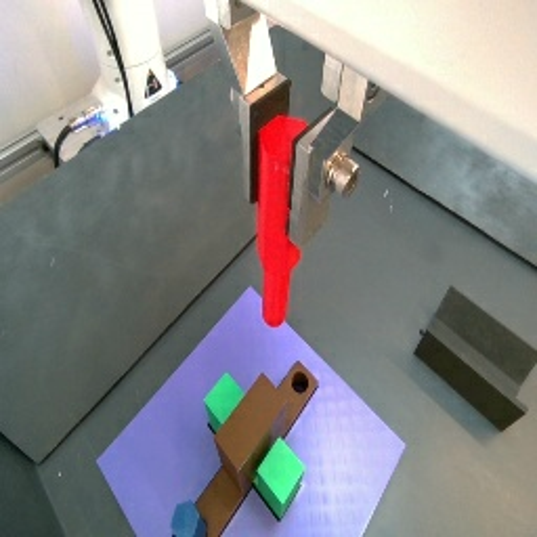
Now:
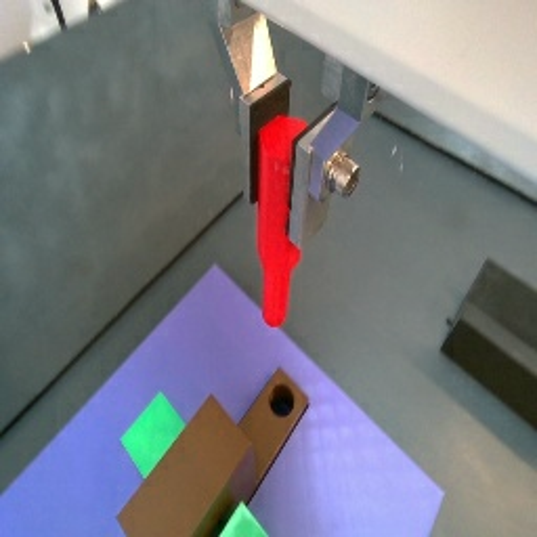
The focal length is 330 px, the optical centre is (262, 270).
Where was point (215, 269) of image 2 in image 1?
[250, 290]
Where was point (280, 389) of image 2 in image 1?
[298, 374]
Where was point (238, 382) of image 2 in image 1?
[269, 370]
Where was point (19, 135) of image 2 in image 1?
[113, 190]
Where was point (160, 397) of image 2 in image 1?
[226, 375]
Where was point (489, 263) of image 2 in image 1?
[452, 289]
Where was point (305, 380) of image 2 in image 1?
[315, 370]
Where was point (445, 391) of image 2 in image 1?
[415, 382]
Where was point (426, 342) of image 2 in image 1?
[403, 347]
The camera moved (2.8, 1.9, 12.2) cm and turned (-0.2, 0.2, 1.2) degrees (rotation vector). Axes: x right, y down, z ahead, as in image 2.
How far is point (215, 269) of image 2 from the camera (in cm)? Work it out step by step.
Same point in image 1: (250, 290)
Lens distortion: small
Without the rotation = (250, 290) rotated by (0.2, -0.2, -1.2) degrees = (249, 289)
Parallax in x = 249 − 215 = 34 px
Pixels from centre = 249 − 262 = -13 px
Depth = (focal length × move right − pixels from centre × move ahead) ÷ parallax = (330 × 2.8 − (-13) × 12.2) ÷ 34 = (924 − (-158.6)) ÷ 34 = 1082.6 ÷ 34 = 31.8 cm
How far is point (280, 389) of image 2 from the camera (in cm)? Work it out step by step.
Same point in image 1: (298, 374)
Lens distortion: small, but non-square pixels can throw off triangulation
Depth by eye ≈ 25.5 cm
